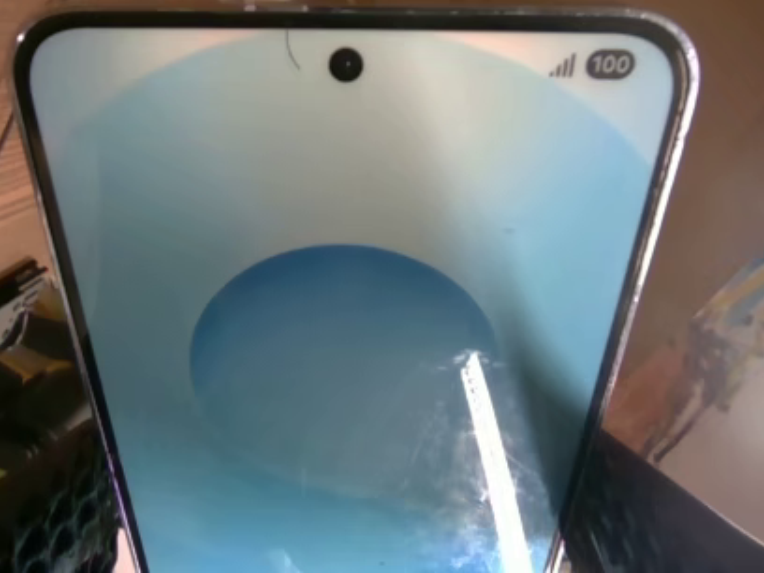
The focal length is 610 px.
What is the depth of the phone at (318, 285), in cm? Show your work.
Real span ≈ 7.1 cm
Edges: (62, 285), (639, 285)
Span in the image = 639 - 62 = 577 px
Depth = focal length × real span / span in the image = 610 × 7.1 / 577 = 7.5 cm
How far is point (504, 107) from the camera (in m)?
0.065
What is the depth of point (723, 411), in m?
2.452
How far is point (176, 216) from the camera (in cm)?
7.1
